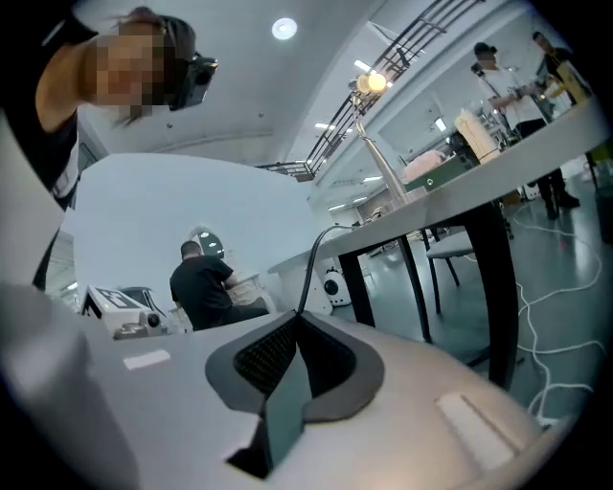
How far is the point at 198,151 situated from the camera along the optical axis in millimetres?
4326

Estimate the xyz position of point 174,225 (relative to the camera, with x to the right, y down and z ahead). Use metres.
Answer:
(-1.595, -0.199, 1.456)

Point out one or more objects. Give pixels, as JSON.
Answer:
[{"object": "black cable", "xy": [307, 277]}, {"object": "lamp", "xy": [370, 84]}]

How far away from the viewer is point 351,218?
763.7cm

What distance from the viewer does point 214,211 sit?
1.734 metres

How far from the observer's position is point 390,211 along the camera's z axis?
33.5 cm

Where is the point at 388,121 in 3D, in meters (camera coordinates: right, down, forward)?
(1.632, -2.304, 2.058)

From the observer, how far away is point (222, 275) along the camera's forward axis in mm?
1015

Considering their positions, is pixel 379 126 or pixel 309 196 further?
pixel 309 196

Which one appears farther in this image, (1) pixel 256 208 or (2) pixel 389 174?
(1) pixel 256 208

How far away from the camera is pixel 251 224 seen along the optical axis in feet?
6.284

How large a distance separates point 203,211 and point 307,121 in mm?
5510

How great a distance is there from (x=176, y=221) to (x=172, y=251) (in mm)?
382

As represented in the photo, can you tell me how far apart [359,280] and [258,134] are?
664.2cm

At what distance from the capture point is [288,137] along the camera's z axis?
4805 mm

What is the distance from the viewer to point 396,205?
12.44 inches

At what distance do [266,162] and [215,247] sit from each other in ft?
20.838
